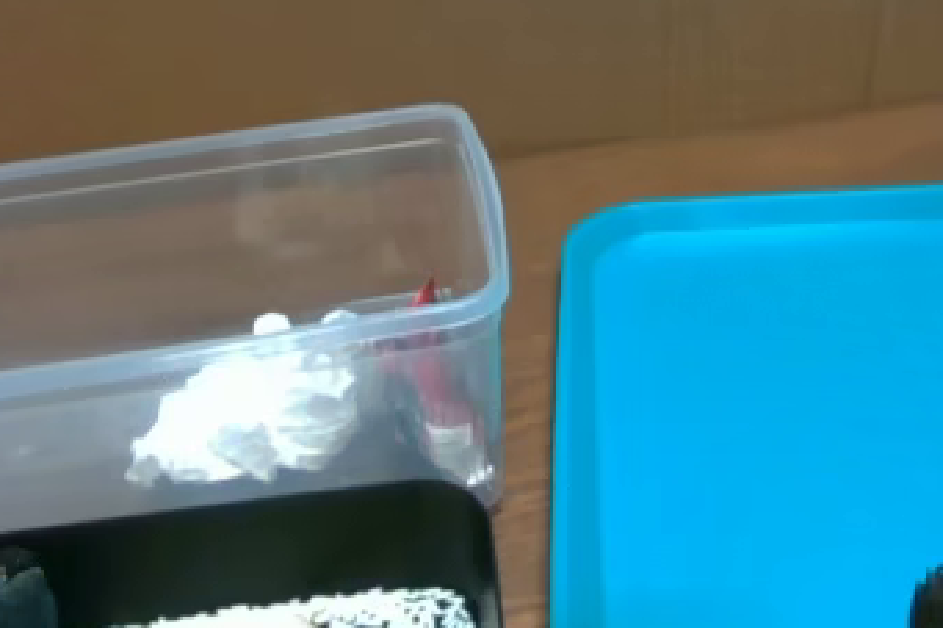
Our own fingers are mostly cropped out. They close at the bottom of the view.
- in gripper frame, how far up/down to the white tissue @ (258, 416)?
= down by 91 mm
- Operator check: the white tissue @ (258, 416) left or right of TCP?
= left
